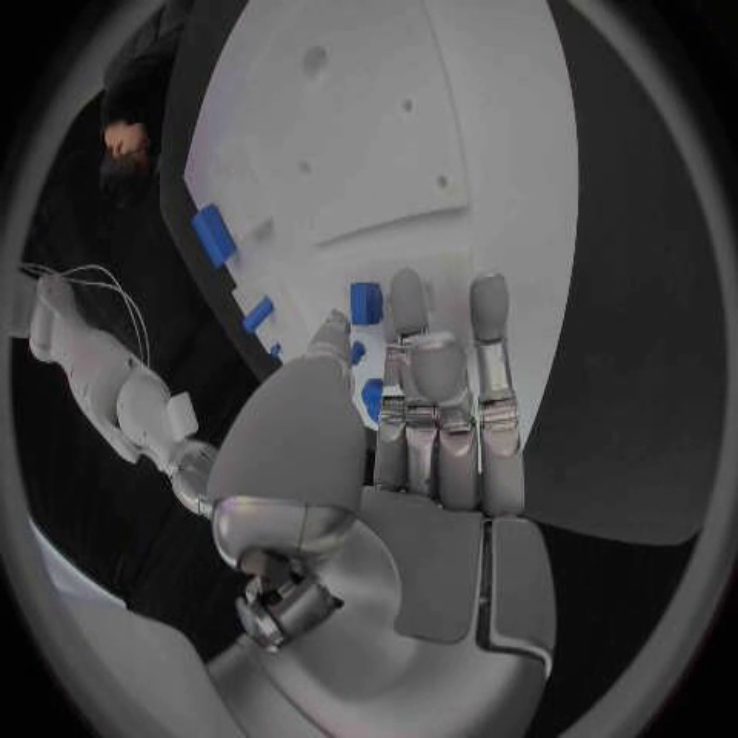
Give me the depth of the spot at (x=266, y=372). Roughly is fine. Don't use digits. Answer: four hundred ninety-six millimetres
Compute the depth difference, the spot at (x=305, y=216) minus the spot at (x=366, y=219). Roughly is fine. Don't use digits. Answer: twenty-two millimetres
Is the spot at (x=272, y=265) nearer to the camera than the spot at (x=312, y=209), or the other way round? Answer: the spot at (x=312, y=209)
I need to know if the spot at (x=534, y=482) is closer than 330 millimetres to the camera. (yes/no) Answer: yes
